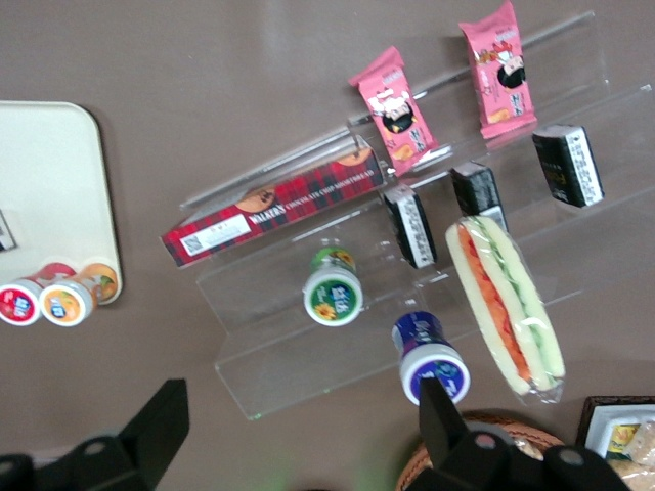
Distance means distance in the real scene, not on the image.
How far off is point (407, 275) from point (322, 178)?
0.698 ft

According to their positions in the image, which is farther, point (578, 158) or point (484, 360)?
point (484, 360)

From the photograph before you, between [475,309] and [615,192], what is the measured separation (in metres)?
0.331

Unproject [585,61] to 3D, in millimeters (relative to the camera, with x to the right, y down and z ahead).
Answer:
(301, -219, 463)

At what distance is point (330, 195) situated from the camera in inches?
15.69

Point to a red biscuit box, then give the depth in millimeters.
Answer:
(272, 208), 402 millimeters

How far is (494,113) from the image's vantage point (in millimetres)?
419

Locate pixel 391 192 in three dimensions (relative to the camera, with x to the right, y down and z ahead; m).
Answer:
(0.061, -0.054, 0.402)

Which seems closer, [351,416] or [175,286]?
[175,286]

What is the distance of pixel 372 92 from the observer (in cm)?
41.1

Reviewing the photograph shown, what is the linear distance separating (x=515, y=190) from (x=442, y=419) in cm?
46.9

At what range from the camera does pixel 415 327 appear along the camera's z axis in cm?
36.8

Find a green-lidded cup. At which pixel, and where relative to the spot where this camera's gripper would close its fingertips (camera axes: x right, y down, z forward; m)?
(335, 289), offset (0.013, -0.013, 0.210)

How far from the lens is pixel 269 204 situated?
0.400 metres

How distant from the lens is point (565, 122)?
18.91 inches

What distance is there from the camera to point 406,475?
0.586m

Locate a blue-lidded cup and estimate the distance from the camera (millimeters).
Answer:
(432,358), 317 millimeters

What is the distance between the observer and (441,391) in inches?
4.82

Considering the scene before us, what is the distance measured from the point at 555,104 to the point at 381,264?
0.955 ft

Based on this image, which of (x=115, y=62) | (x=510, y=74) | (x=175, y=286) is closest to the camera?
(x=510, y=74)
